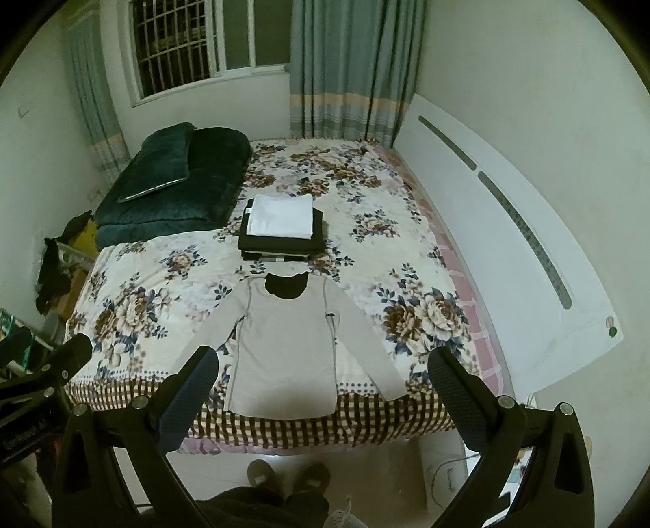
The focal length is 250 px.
1. hey which is further back, the point at (x=170, y=308) or the point at (x=395, y=80)
The point at (x=395, y=80).
2. Can you tell if the point at (x=190, y=185) is more than 600 millimetres away from the camera? Write 1 for yes and 0 for no.
1
3. At what distance from the camera does the point at (x=345, y=194) appear?
About 1105 millimetres.
4. I need to know if the point at (x=512, y=373) is closer than 450 millimetres to the camera. Write 1 for yes and 0 for no.
0
5. Quick one: the point at (x=514, y=145) or the point at (x=443, y=200), which is farther out from the camera?
The point at (x=443, y=200).
